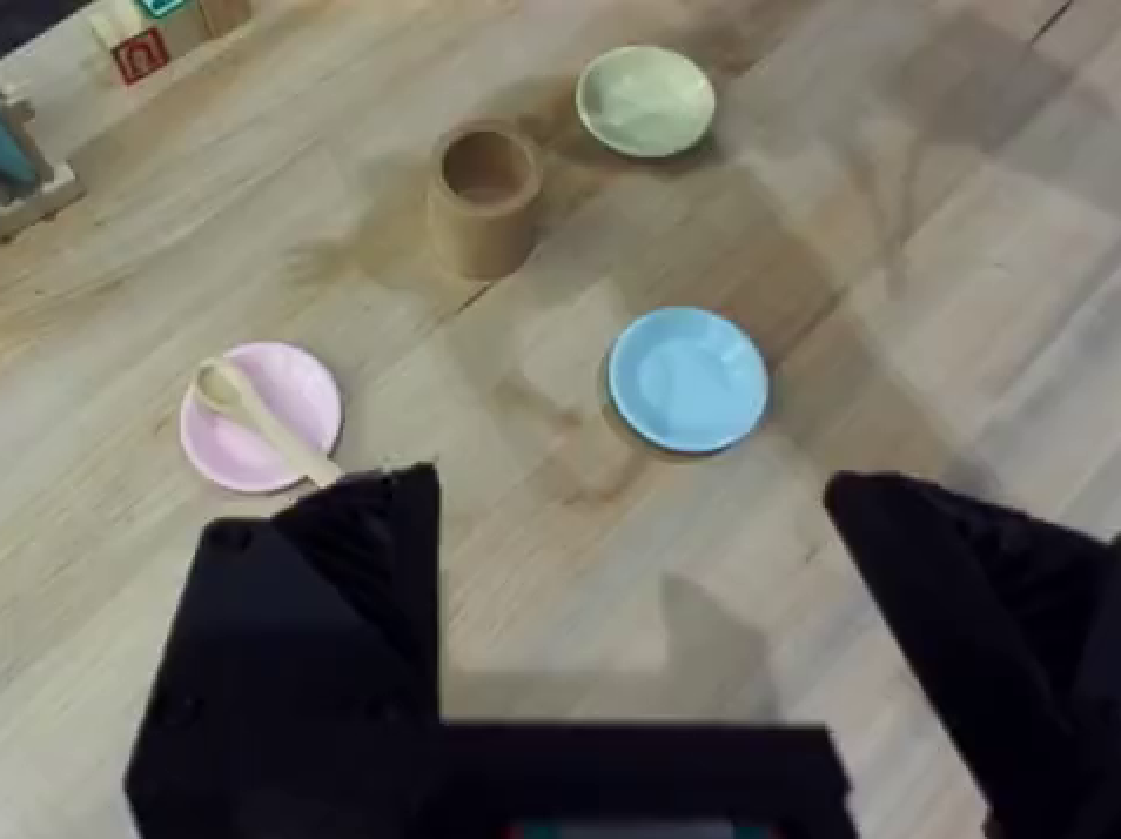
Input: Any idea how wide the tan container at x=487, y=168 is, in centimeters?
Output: 5.2 cm, roughly.
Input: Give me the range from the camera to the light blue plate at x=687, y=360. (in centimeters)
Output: 44.0 cm or so.
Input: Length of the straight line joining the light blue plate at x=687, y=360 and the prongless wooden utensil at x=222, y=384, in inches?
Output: It's about 9.3 in.
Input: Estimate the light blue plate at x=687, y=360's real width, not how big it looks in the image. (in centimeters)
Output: Somewhere near 7.9 cm.
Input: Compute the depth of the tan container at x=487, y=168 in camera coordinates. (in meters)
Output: The camera is 0.439 m from the tan container at x=487, y=168.
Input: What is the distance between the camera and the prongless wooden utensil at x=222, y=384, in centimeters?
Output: Maybe 42.4 cm.
